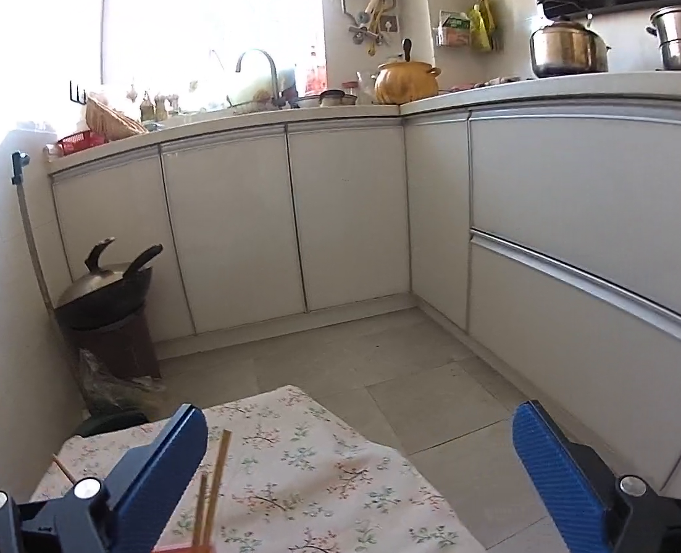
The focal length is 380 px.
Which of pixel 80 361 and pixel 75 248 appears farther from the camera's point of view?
pixel 75 248

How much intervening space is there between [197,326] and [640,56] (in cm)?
170.0

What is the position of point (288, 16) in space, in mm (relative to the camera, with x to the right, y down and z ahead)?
(-264, -1251, 1509)

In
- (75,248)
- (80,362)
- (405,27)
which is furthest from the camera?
(405,27)

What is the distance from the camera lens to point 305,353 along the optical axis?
4.060ft

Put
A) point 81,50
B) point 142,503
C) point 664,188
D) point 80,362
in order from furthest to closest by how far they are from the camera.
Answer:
point 81,50, point 80,362, point 664,188, point 142,503

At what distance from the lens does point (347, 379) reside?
3.554 feet

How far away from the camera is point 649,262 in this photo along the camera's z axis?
46.0 centimetres

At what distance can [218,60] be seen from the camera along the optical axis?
150.3cm

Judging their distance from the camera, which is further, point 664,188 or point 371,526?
point 664,188

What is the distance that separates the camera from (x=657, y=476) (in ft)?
1.43

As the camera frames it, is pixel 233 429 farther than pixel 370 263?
No

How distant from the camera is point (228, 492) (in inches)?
15.98

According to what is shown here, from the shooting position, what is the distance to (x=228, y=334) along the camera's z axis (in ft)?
4.23

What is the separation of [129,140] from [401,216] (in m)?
0.95

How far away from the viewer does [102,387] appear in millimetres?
813

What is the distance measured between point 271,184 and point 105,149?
55.6 centimetres

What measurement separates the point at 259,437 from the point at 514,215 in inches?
27.30

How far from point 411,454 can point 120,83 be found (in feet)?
6.25

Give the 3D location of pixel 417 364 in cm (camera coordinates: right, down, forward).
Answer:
(23.4, 26.7, 112.1)

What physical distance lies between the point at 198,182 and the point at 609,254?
3.589 feet

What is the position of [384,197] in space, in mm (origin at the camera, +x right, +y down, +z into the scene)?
(149, -272, 1287)

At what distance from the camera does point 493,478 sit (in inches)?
26.21
